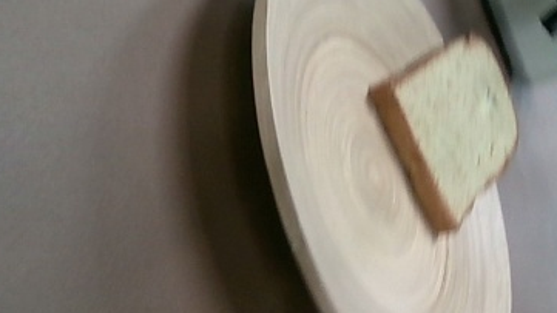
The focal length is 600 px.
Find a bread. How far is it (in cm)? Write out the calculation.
Pixel: (443, 110)
Opposite edges: (424, 59), (484, 188)
Size in pixels = sqrt((484 - 424)**2 + (188 - 59)**2) = 142 px
Actual size ~ 10.8 cm
Depth = focal length * actual size / size in pixels = 600 * 10.8 / 142 = 45.6 cm
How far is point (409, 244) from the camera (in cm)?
39.6
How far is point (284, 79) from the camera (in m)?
0.277
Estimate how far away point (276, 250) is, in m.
0.294
